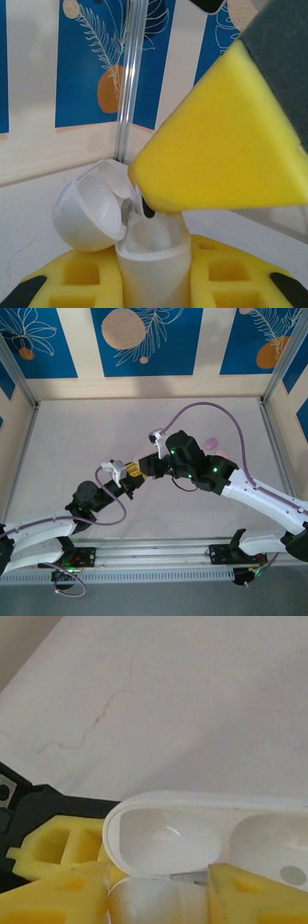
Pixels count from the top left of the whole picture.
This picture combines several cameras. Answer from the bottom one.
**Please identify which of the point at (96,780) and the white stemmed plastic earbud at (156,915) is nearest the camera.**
white stemmed plastic earbud at (156,915)

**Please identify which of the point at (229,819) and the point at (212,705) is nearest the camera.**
point at (229,819)

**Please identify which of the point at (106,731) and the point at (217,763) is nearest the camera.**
point at (217,763)

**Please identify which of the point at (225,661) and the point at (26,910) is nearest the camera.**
point at (26,910)

